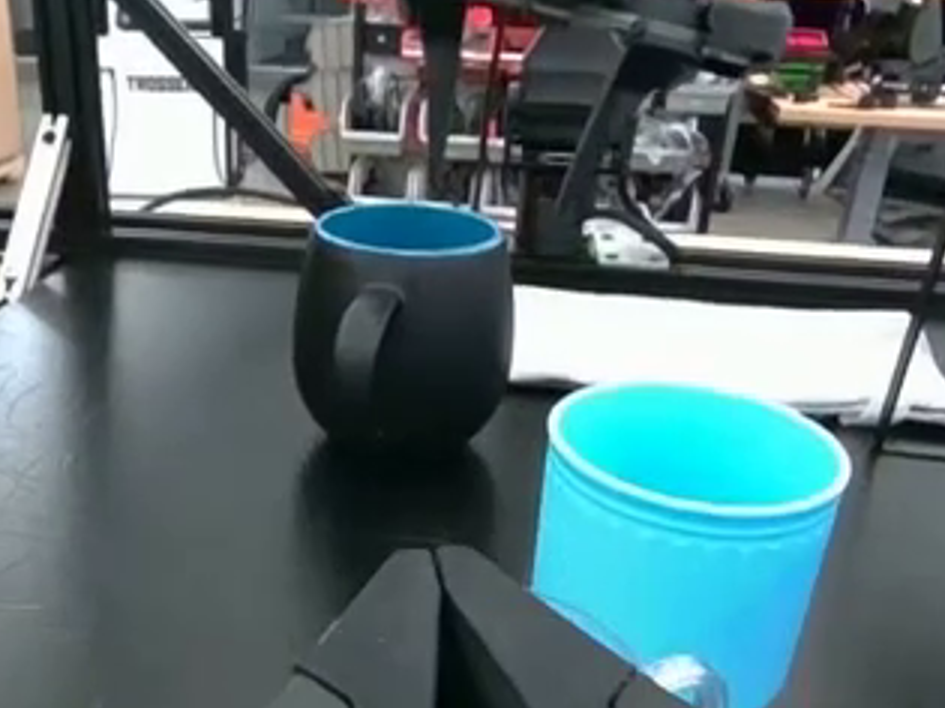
If the image is given a quarter turn counterclockwise, would the light-blue cup end up above or below the navy mug?
above
Which side of the light-blue cup, left or right, should a spoon go if it must sit between the light-blue cup and the navy mug in the picture?
left
